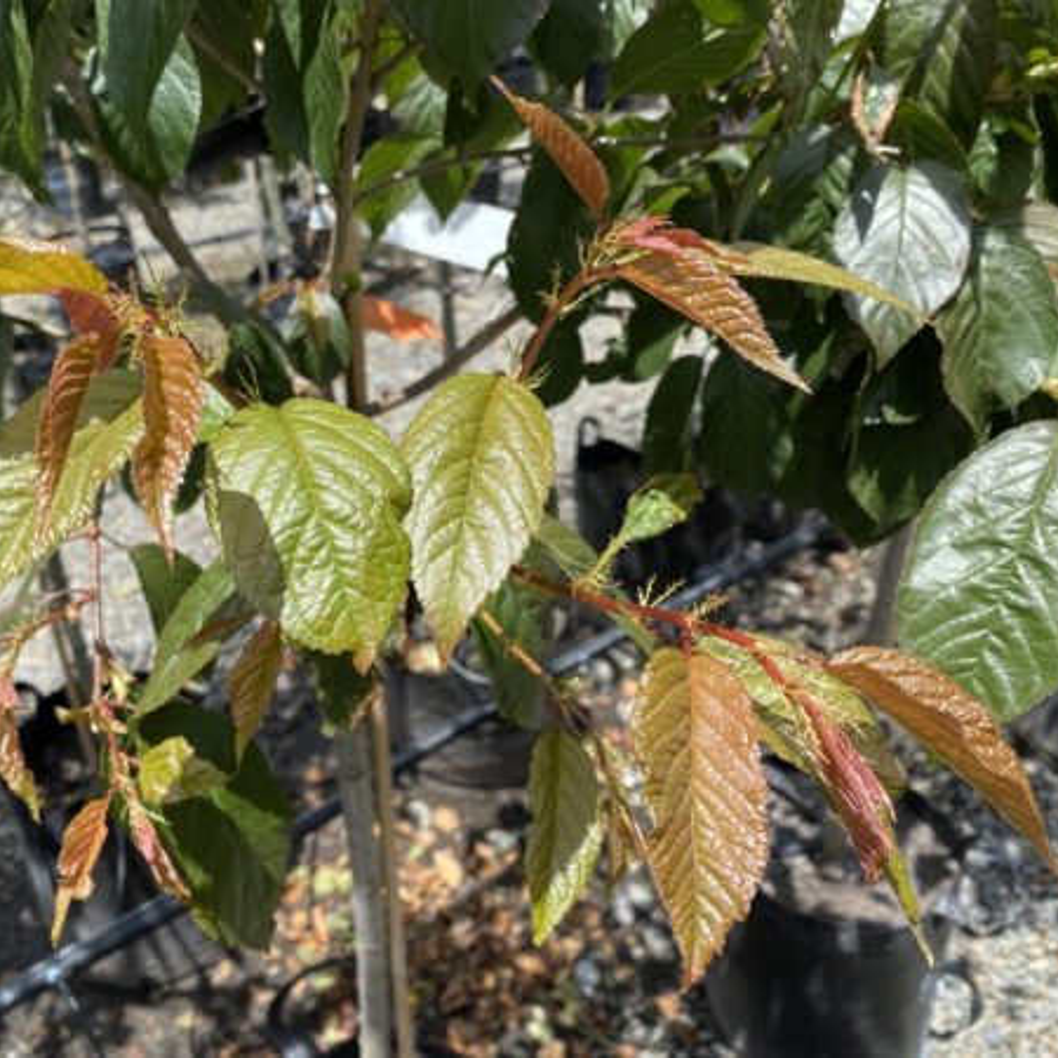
Of the two, the dark green leaf at (233, 852) and the reddish new leaf at (701, 800), which one is farther back? Format: JSON

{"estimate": "dark green leaf"}

I need the actual distance from the dark green leaf at (233, 852) to the reddish new leaf at (701, 800), not the on-screen one. Report lengths in cm. Round it. Format: JSON

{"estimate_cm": 25}

Could you tell me the width of the dark green leaf at (233, 852)? Report lengths in cm. Round it. Format: JSON

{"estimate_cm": 5}

How broad is the reddish new leaf at (701, 800)? Report lengths in cm. Round it. Format: JSON

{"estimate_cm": 3}

Measure the reddish new leaf at (701, 800) for me, longest side. Report lengths in cm. Round it. Format: JSON

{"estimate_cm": 9}

